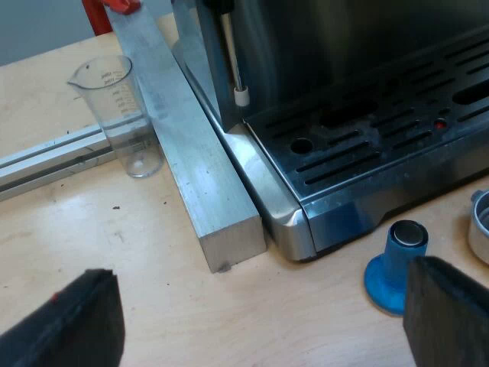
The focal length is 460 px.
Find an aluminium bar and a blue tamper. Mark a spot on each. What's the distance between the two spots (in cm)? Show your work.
Aluminium bar: pixel (191, 160), depth ≈ 40.5 cm
Blue tamper: pixel (397, 264), depth ≈ 31.4 cm
Difference across the image ≈ 16.9 cm
Depth difference = 40.5 − 31.4 = 9.1 cm
Total distance = √(difference across the image² + depth difference²) = √(16.9² + 9.1²) = 19.2 cm
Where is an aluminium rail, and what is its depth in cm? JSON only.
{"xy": [46, 157], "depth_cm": 47.0}
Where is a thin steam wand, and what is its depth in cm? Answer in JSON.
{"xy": [238, 76], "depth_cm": 38.4}
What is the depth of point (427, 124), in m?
0.387
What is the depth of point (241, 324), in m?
0.353
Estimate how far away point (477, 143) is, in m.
0.372
